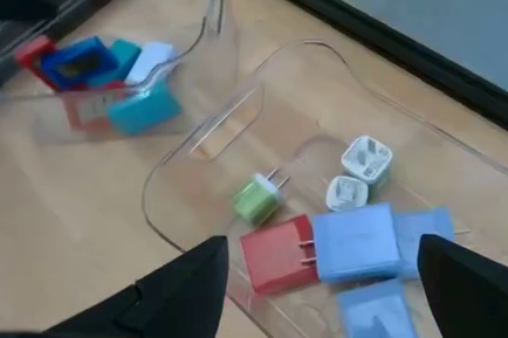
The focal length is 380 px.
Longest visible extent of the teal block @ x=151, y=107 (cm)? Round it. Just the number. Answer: 7
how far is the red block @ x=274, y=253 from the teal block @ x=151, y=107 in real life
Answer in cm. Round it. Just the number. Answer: 20
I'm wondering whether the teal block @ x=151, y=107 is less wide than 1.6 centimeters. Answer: No
